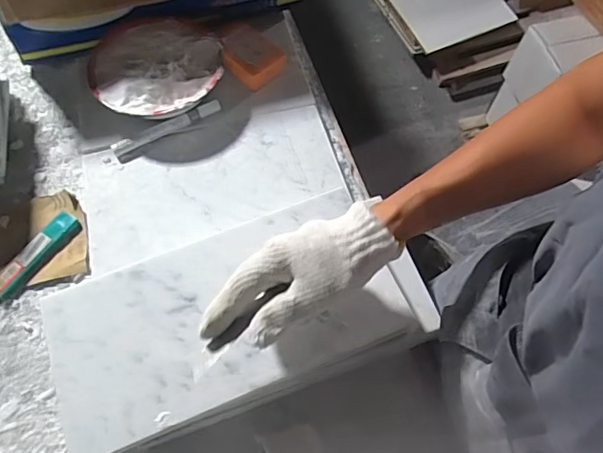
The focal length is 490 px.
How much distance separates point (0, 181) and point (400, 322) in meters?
0.512

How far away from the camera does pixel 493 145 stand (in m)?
0.377

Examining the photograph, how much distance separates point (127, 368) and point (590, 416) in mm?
339

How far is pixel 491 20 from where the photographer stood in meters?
1.582

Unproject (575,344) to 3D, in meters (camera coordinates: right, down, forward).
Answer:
(0.129, 0.055, 0.234)

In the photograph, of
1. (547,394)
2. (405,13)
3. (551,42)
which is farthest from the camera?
(405,13)

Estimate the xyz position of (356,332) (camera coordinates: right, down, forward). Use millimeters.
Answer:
(48, 93, 435)

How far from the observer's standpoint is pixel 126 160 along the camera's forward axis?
1.996 feet

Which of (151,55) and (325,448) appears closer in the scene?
(325,448)

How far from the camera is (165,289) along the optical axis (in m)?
0.450

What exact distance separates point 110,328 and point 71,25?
1.441ft

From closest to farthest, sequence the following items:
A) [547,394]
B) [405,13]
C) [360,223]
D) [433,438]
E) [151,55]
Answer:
1. [547,394]
2. [360,223]
3. [433,438]
4. [151,55]
5. [405,13]

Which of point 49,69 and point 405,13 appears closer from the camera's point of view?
point 49,69

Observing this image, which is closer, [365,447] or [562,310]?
[562,310]

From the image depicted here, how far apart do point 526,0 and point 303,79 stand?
1.421 metres

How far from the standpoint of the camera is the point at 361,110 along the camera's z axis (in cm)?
167.8

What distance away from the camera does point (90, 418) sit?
1.320 feet

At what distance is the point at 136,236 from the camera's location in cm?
56.2

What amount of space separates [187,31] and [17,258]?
13.68 inches

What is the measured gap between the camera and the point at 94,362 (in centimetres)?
42.0

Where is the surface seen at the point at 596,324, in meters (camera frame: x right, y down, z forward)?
(0.128, 0.043, 0.216)

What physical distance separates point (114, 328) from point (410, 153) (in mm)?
1365

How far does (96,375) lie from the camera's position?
416mm
